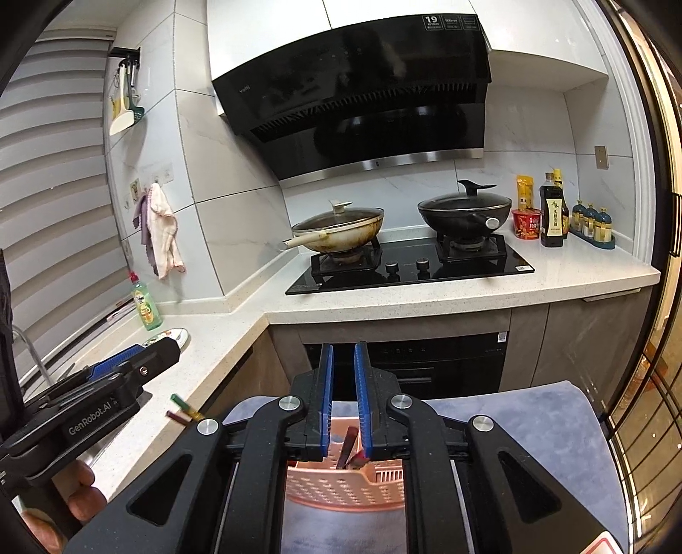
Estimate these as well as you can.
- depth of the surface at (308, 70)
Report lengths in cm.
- About 60.3 centimeters.
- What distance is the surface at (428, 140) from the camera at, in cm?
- Depth: 86.2 centimeters.
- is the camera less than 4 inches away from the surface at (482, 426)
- Yes.
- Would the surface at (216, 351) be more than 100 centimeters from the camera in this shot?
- No.
